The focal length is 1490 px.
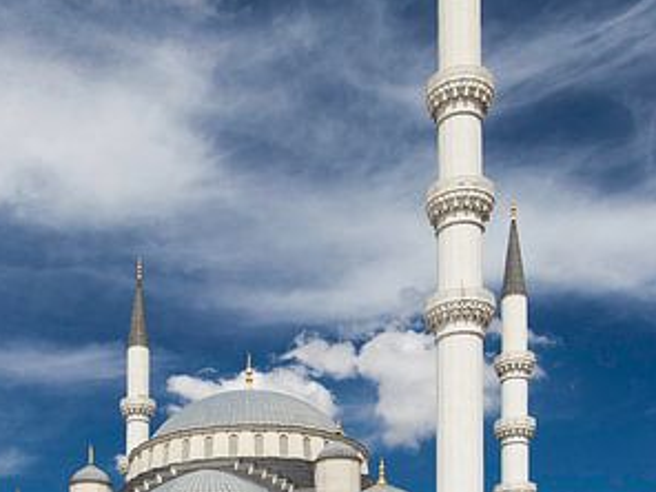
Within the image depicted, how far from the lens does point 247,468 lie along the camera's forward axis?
2808 inches

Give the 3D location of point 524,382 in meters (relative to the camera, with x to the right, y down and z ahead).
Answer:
(8.80, 6.18, 67.59)

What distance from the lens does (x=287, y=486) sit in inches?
2769

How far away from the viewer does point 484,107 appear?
181 feet

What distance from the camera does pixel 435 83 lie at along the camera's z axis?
181ft

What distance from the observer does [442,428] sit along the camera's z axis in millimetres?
51821

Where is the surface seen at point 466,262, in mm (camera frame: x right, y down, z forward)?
(4897, 633, 53624)

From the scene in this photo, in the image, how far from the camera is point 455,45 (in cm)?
5513

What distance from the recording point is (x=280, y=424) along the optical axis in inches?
2927

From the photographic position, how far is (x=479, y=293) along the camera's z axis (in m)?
53.0

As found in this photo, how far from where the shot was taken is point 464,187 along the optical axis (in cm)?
5349
